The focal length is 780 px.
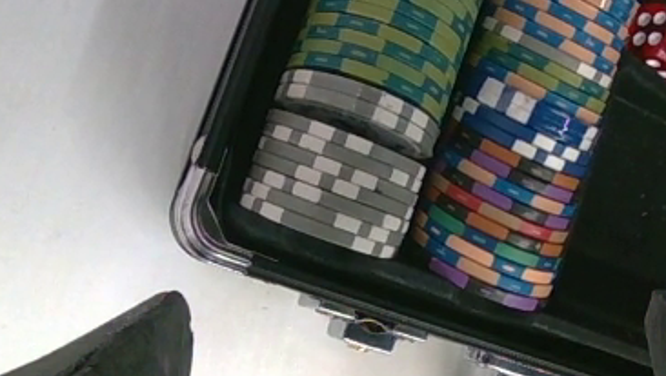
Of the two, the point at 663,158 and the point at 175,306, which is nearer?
the point at 175,306

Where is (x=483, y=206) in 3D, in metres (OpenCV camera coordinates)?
(0.036, 0.004, 0.185)

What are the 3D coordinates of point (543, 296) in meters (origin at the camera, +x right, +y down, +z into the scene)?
(0.052, 0.027, 0.187)

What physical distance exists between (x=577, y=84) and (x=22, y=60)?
0.442 ft

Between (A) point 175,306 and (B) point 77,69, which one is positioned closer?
(A) point 175,306

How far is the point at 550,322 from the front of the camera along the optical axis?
0.189 meters

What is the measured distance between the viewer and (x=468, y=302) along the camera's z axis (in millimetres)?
185

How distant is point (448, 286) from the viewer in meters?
0.182

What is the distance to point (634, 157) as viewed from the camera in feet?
0.773

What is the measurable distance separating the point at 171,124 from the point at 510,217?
0.089m

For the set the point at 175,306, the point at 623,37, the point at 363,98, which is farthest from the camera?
the point at 623,37

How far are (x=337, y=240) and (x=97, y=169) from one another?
6.9 centimetres

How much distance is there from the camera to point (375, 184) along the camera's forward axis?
0.173 metres

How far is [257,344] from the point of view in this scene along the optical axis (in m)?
0.212

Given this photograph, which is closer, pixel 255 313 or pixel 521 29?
pixel 521 29

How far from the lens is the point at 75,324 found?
20.0cm

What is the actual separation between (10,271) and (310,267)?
0.243 feet

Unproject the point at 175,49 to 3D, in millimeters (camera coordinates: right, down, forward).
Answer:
(-39, -35, 208)

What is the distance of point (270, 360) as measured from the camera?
21.2cm

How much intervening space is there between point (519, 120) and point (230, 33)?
3.15 inches

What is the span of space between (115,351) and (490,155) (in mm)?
103

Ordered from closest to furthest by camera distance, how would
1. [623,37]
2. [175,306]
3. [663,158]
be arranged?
1. [175,306]
2. [623,37]
3. [663,158]

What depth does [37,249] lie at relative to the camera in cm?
19.8
